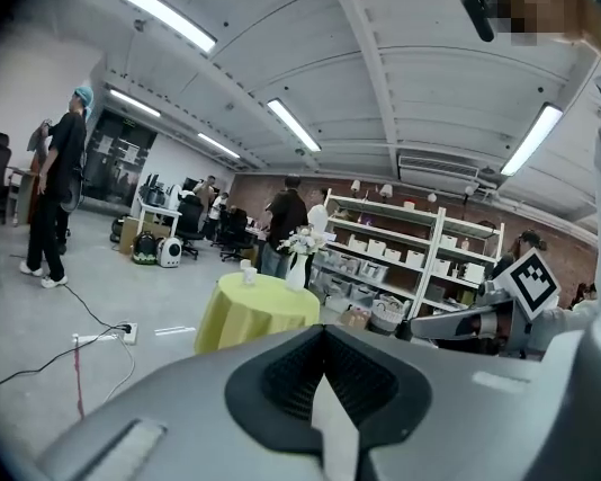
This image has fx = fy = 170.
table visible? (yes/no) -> Yes
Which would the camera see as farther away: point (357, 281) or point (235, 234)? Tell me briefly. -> point (235, 234)
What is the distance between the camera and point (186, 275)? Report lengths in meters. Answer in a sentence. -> Point (186, 275) sits about 2.12 meters away.
